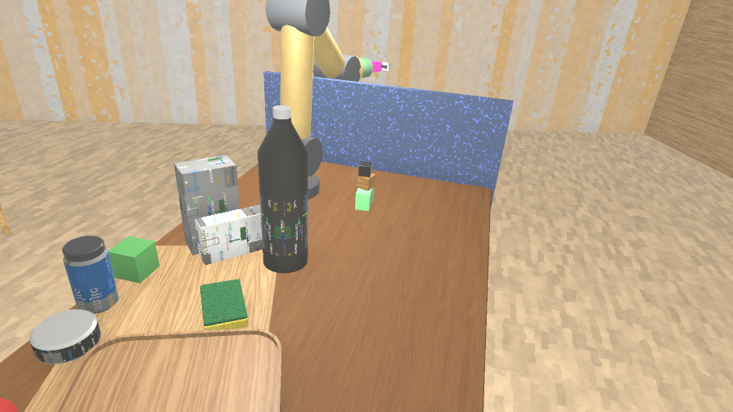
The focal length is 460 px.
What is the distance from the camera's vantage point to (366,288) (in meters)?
0.853

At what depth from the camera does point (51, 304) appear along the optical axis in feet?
5.680

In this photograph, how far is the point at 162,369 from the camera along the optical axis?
65.1cm

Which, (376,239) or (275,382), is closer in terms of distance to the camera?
(275,382)

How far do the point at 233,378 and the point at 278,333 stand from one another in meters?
0.109

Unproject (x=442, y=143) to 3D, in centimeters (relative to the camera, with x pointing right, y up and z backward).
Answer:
(21.0, 17.4, -126.8)

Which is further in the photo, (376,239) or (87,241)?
(376,239)

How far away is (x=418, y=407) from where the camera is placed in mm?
626

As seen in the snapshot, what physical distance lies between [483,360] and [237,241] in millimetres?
506

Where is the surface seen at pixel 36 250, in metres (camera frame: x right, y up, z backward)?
(-1.470, -0.199, -2.032)

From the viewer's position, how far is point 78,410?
1.922 ft

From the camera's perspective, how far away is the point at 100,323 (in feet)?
2.393

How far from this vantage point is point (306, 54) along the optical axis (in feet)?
3.360

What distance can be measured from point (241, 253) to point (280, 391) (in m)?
0.363

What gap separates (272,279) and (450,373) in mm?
368

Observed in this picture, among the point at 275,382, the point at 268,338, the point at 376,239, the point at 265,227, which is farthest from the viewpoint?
the point at 376,239

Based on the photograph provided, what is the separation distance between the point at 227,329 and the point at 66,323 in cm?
23.1

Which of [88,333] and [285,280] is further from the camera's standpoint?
[285,280]

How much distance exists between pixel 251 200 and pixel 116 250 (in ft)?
1.220

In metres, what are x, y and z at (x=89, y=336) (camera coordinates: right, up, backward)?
(-0.404, -0.191, -0.666)

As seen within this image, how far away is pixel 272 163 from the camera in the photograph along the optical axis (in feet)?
2.536

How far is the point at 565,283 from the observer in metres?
2.055

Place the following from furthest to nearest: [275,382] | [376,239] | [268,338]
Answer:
[376,239]
[268,338]
[275,382]
